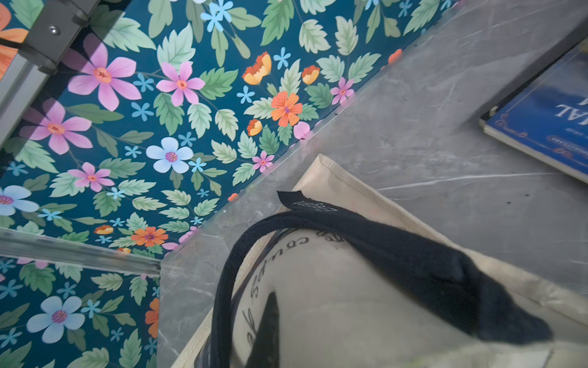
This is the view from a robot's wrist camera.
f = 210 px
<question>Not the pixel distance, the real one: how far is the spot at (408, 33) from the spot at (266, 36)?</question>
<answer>A straight line from the spot at (408, 33) to the spot at (266, 36) would be 30.7 cm long.</answer>
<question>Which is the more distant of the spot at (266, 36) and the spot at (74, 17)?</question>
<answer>Of the spot at (266, 36) and the spot at (74, 17), the camera is farther from the spot at (266, 36).</answer>
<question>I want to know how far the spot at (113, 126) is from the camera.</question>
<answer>The camera is separated from the spot at (113, 126) by 37.0 cm.</answer>
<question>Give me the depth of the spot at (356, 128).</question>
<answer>The range from the camera to the spot at (356, 128) is 43.2 cm.</answer>
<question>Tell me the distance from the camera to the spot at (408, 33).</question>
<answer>The spot at (408, 33) has a depth from the camera of 43.3 cm.</answer>
